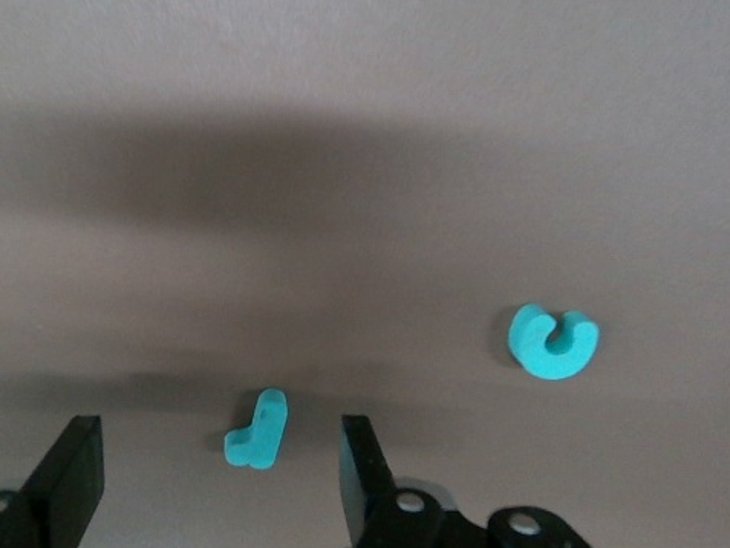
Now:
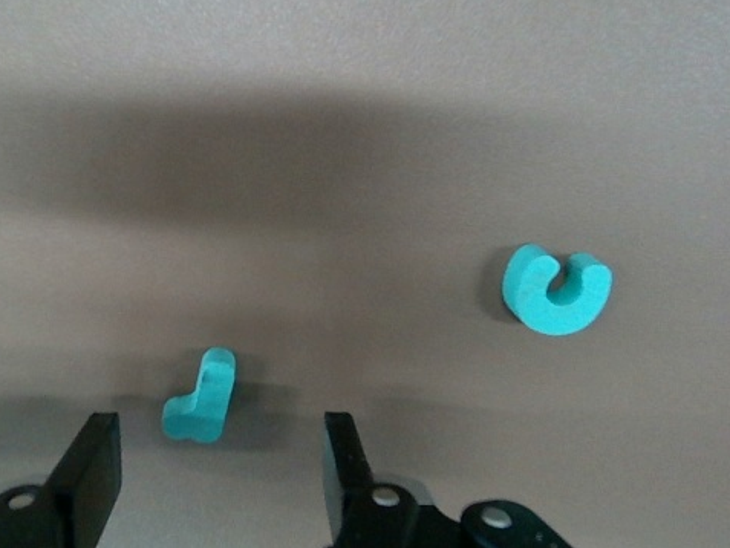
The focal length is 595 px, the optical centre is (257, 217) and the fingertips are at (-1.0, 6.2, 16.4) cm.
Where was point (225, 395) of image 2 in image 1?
[279, 429]
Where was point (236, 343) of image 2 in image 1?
[286, 385]
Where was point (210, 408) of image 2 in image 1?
[266, 440]
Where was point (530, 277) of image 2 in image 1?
[531, 332]
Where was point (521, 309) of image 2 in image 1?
[523, 358]
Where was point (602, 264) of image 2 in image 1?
[590, 320]
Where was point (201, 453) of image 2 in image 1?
[254, 477]
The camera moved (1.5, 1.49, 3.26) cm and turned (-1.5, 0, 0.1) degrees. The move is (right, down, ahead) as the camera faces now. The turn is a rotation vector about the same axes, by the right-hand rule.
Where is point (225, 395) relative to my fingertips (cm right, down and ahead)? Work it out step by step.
Same point in image 1: (279, 429)
Lens distortion: small
Corrected for the turn = (279, 429) rotated by (1.5, 0, -0.1) degrees = (279, 412)
Parallax in x = 279 - 225 = 54 px
Pixels from centre = 279 - 257 = 22 px
Depth = (focal length × move right - pixels from centre × move ahead) / parallax = (595 × 1.5 - 22 × 3.26) / 54 = (892.5 - 71.72) / 54 = 820.78 / 54 = 15.2 cm
Right of the camera = (x - centre x) × depth / focal length = (225 - 257) × 15.2 / 595 = -0.8 cm
Down from the camera = (y - centre y) × depth / focal length = (395 - 217) × 15.2 / 595 = 4.5 cm
Offset = (right, down, depth) - fingertips = (-0.8, 4.5, 15.2) - (-1.0, 6.2, 16.4) = (0.2, -1.7, -1.2) cm
Would closing now pinch that exact spot? maybe
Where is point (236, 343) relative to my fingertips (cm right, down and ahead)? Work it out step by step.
Same point in image 1: (286, 385)
Lens distortion: small
Corrected for the turn = (286, 385) rotated by (1.5, 0, -0.1) degrees = (286, 368)
Parallax in x = 286 - 236 = 50 px
Pixels from centre = 286 - 257 = 29 px
Depth = (focal length × move right - pixels from centre × move ahead) / parallax = (595 × 1.5 - 29 × 3.26) / 50 = (892.5 - 94.54) / 50 = 797.96 / 50 = 16.0 cm
Right of the camera = (x - centre x) × depth / focal length = (236 - 257) × 16.0 / 595 = -0.6 cm
Down from the camera = (y - centre y) × depth / focal length = (343 - 217) × 16.0 / 595 = 3.4 cm
Offset = (right, down, depth) - fingertips = (-0.6, 3.4, 16.0) - (-1.0, 6.2, 16.4) = (0.4, -2.8, -0.4) cm
Would closing now pinch that exact spot? no
